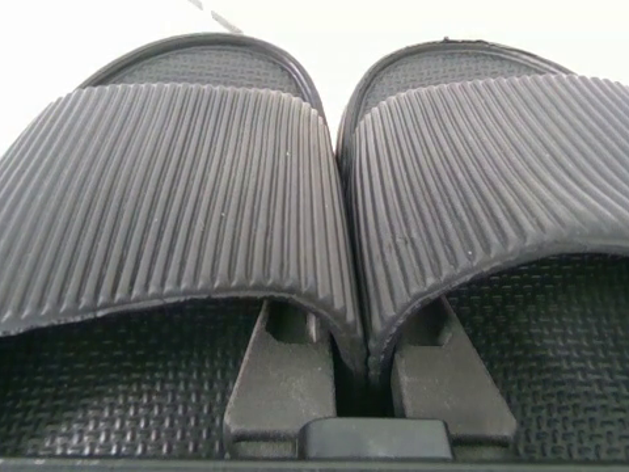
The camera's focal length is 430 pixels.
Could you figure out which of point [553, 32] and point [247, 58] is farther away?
Point [553, 32].

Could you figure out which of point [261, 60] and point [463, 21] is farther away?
Point [463, 21].

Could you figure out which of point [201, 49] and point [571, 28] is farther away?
Point [571, 28].

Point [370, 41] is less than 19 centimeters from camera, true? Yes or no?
No.

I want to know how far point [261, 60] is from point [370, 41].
~19.2 centimeters.

